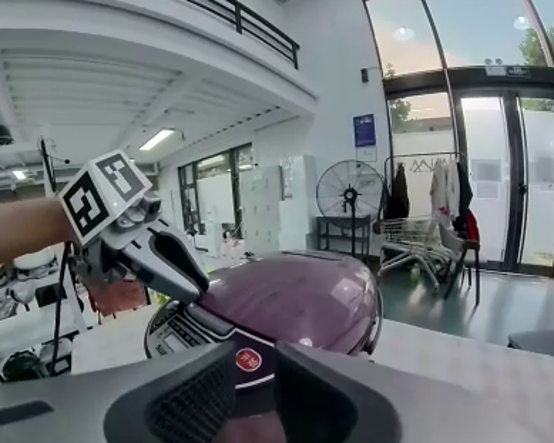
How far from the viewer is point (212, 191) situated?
5126 mm

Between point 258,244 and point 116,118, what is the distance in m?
3.24

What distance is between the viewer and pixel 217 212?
5.17m

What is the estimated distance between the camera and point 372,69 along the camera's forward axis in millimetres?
2701

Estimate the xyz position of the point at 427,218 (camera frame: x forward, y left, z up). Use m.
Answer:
(2.634, -2.035, 0.066)

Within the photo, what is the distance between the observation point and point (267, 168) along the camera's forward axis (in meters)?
3.50

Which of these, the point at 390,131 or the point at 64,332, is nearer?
the point at 64,332

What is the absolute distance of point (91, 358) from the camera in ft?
1.20

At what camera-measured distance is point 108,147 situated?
3839 mm

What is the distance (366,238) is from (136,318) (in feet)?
10.16

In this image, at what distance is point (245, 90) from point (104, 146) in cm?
353.7

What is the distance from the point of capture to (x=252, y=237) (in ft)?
12.89

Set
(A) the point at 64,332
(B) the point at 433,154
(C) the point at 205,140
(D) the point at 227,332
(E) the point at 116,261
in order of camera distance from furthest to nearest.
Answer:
(C) the point at 205,140, (B) the point at 433,154, (A) the point at 64,332, (E) the point at 116,261, (D) the point at 227,332

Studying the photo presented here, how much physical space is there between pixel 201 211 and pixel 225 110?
2.68 meters

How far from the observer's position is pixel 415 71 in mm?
2537

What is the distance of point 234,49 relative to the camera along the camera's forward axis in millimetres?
1891

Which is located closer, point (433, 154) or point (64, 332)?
point (64, 332)

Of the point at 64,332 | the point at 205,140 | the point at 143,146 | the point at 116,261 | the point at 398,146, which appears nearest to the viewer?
the point at 116,261

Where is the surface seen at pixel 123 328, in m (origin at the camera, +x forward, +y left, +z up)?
(0.514, 0.465, -0.321)

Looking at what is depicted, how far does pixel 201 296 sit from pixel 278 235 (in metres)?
3.32

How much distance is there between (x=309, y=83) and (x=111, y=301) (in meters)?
3.90

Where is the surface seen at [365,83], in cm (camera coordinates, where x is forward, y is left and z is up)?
(280.3, -129.9, 201.2)

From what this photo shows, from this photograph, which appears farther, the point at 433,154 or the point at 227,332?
the point at 433,154
